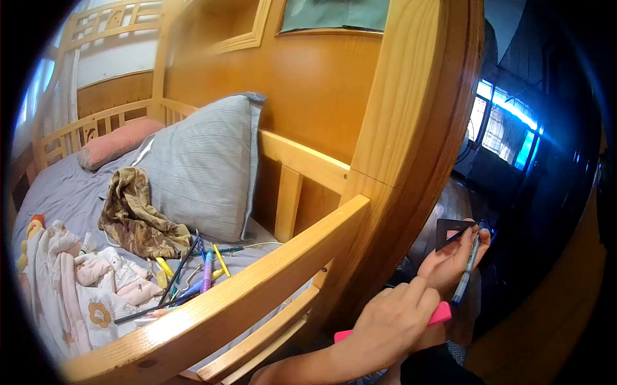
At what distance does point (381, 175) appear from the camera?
245 millimetres

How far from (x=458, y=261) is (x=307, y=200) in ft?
1.24

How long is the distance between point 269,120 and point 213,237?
36.6cm

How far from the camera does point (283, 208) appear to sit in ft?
1.67

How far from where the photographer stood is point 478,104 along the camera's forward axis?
2840 mm

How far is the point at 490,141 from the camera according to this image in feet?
7.28

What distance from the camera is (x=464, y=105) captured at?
8.97 inches

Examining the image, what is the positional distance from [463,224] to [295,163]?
1.150 ft

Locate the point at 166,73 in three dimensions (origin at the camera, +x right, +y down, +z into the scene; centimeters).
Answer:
(-132.1, -113.8, 115.2)

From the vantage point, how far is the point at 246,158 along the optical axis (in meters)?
0.47

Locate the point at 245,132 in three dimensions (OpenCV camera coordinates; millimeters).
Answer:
(-165, -164, 454)

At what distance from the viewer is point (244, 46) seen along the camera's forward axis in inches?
18.66

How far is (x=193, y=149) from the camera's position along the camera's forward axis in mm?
446

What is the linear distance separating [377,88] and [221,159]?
1.242 feet

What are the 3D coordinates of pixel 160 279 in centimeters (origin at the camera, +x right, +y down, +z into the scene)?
(-33.4, 17.9, 31.2)

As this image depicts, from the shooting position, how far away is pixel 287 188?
479 millimetres

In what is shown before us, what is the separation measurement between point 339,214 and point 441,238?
5.35 inches

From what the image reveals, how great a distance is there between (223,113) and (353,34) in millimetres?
364
